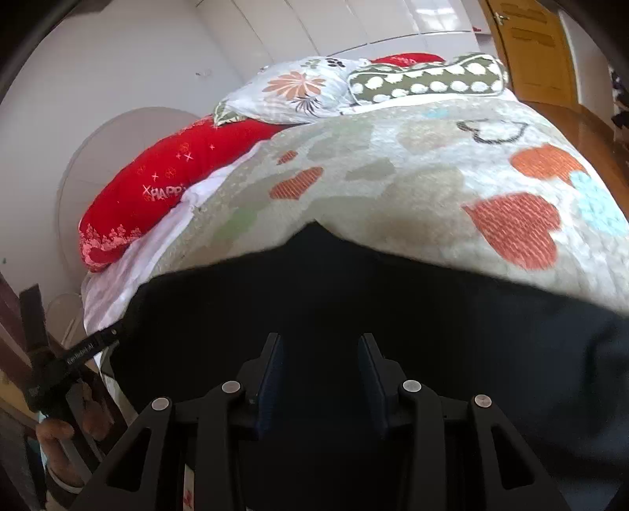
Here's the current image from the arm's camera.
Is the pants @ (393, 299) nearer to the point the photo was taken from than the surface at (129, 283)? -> yep
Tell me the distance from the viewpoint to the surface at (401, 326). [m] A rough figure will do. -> 0.14 m
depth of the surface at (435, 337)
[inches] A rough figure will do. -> 5 in
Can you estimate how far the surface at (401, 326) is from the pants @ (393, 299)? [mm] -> 20 mm
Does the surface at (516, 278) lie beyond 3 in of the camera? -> yep
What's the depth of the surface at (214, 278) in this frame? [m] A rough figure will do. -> 0.23 m
